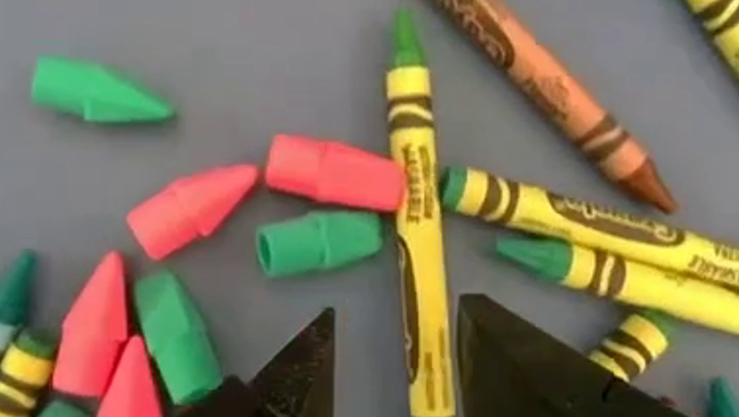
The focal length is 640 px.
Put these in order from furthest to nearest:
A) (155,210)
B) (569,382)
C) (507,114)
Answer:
1. (507,114)
2. (155,210)
3. (569,382)

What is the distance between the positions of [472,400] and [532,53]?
69 millimetres

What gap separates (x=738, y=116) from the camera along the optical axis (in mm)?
141

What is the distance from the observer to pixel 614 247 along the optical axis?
5.06 inches

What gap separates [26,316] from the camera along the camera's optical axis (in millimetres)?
115

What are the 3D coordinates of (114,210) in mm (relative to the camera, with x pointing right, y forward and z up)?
(-50, 120, 0)

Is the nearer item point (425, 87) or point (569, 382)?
point (569, 382)

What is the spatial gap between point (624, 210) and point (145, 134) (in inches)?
3.90

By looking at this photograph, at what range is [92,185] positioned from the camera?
0.392 ft

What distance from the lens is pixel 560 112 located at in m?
0.129

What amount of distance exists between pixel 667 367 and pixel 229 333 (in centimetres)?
9.1

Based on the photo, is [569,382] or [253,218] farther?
[253,218]

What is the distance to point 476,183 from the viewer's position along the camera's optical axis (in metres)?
0.124

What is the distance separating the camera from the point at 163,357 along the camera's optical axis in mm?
111

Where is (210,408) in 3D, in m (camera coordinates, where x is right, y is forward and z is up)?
(-0.017, 0.065, -0.021)

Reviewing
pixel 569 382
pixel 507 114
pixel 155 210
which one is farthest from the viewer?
pixel 507 114

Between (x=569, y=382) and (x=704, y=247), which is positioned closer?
(x=569, y=382)

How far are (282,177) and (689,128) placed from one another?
87 mm

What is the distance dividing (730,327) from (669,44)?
0.197 feet

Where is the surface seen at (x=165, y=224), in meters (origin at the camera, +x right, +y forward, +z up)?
(-0.037, 0.112, -0.003)

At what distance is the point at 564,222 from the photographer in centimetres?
12.7

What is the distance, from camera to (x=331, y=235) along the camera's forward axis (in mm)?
118

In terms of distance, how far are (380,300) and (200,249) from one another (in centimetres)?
3.7
